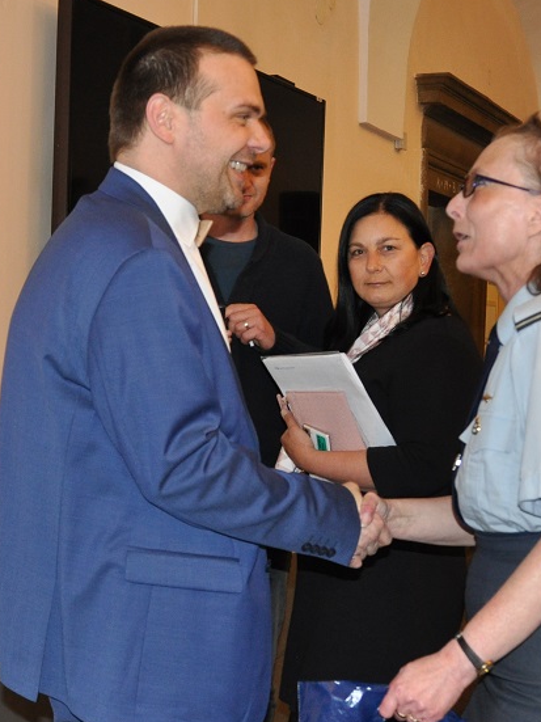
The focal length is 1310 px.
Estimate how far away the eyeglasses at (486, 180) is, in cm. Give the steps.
Opposite edges: (460, 194), (540, 192)
True size ≈ 12.4 cm
Size in the image = sqrt((540 - 460)^2 + (194 - 192)^2) = 80 px
Distance = focal length * true size / size in the image = 1310 * 12.4 / 80 = 203.1 cm
